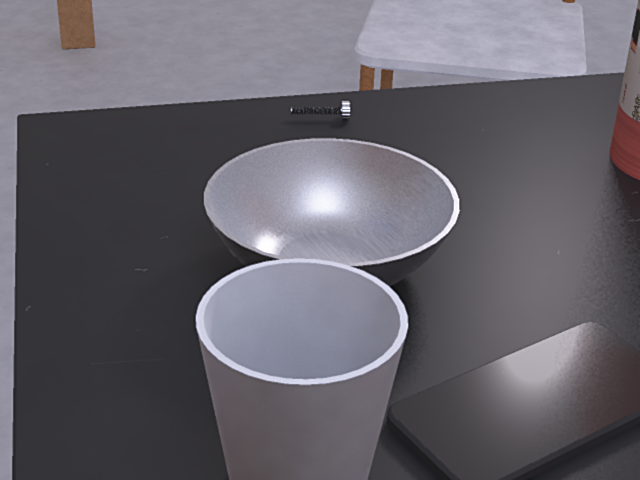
### How far is the surface at (574, 471) from where the picture was taken? Answer in centimeters.
50.1

### Compared with the bowl at (332, 206), is the bolt at (326, 110) farther from the camera? Yes or no?
yes

### The cup at (300, 342) and the surface at (371, 62): how much farther off is the second one? Answer in centimeters.
156.5

### Calculate the distance from the bowl at (332, 206) to the surface at (574, 471). Answer in centimeters.
24.3

### Compute the depth of the surface at (9, 155) in camera coordinates. Answer in centimeters.
263.4

### Give me the range from the camera to the surface at (262, 24). Answer in centimeters.
342.2

### Guess how far the surface at (629, 163) is from the lens. Answer in centimeters.
74.4

